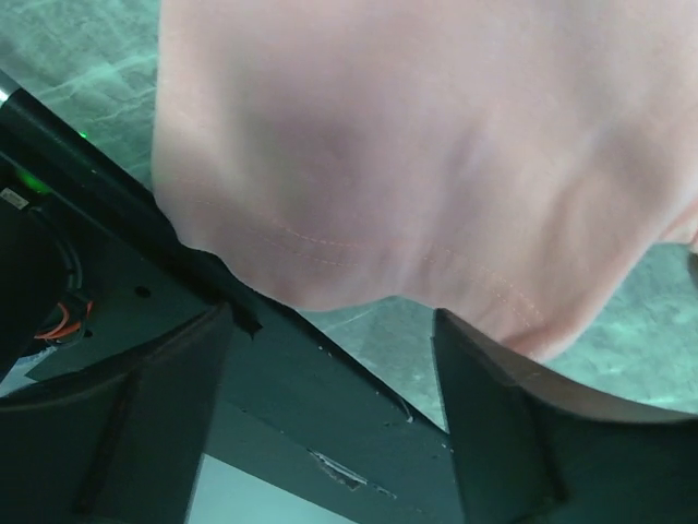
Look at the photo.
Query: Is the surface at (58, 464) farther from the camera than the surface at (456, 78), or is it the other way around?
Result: surface at (456, 78)
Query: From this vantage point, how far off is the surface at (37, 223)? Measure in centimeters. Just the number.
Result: 13.2
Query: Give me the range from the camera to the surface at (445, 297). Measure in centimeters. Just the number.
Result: 18.0
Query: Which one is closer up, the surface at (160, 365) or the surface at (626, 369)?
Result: surface at (160, 365)
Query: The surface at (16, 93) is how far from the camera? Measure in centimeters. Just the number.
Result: 12.5
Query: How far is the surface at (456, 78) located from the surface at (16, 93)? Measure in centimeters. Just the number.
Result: 12.9
